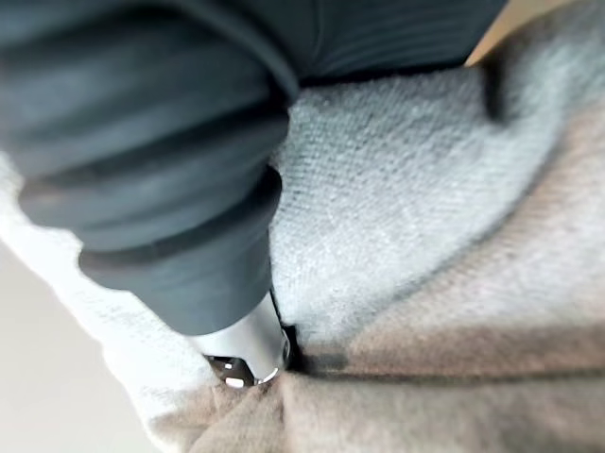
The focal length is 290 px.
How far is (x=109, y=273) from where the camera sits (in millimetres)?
62

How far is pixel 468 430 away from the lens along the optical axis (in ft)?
0.303

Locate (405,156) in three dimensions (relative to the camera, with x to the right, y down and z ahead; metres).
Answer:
(0.034, -0.026, 0.090)

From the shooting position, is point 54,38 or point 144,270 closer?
point 54,38

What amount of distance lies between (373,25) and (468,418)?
0.121 meters

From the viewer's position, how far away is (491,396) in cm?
8.9

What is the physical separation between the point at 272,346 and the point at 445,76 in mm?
101

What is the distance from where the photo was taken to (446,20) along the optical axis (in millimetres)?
80

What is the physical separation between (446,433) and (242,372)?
0.066 m

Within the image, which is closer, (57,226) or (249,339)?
(57,226)

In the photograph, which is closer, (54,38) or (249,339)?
(54,38)

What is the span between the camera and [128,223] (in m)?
0.055

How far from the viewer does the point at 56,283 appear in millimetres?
96

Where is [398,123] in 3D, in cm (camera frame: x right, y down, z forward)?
(3.1, -3.5, 8.8)

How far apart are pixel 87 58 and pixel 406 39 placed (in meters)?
0.082

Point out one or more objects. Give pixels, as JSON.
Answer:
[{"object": "cushion", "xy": [397, 190]}]

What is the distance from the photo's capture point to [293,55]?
2.39 inches

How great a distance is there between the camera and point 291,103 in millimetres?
66
